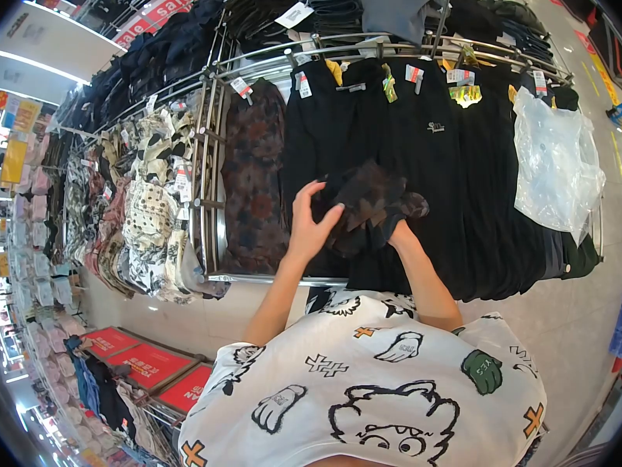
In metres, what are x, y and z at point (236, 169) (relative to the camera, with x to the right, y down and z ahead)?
(-0.258, -0.221, 0.779)

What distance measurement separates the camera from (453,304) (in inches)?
14.79

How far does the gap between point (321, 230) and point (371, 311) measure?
0.597 feet

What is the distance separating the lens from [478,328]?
299 mm

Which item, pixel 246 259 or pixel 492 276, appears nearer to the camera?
pixel 492 276

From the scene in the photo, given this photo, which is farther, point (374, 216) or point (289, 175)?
point (289, 175)

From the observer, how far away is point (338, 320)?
1.303 ft

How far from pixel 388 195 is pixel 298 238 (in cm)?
17.9

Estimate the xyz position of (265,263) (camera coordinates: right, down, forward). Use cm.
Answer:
(-14.7, 9.6, 75.3)

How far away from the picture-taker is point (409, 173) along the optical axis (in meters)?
0.62

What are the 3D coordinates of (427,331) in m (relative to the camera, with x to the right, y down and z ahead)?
(0.181, 0.153, 0.319)

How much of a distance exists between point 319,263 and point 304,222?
0.933ft

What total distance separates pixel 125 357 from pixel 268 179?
1965 mm

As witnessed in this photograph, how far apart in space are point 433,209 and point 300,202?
1.274 feet

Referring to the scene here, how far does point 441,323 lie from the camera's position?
1.190 feet

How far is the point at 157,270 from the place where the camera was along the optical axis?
0.67 metres

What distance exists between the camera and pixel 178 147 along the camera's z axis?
697 mm

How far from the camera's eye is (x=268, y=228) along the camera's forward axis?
749mm

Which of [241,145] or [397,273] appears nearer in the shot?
[397,273]

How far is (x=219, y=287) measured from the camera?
76.5cm

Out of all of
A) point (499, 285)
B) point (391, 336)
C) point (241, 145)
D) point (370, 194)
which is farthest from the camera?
point (241, 145)

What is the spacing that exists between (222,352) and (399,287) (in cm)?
42.9

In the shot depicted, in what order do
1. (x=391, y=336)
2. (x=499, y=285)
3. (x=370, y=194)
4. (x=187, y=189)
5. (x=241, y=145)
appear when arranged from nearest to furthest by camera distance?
(x=391, y=336) < (x=370, y=194) < (x=499, y=285) < (x=187, y=189) < (x=241, y=145)
